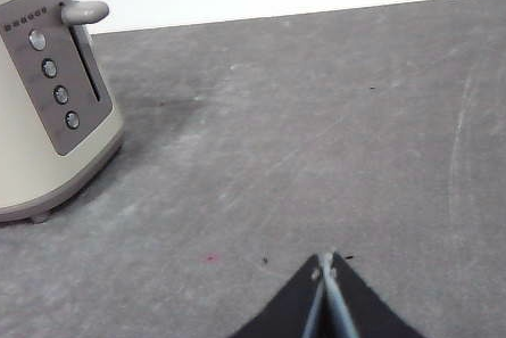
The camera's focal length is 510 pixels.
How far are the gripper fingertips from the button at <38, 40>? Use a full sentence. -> From the fingertips, the distance to the button at <38, 40> comes to 326 mm.
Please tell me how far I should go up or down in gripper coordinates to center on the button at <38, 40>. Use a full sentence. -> The gripper's vertical error to the button at <38, 40>, expressed in its own frame, is 26 mm up.
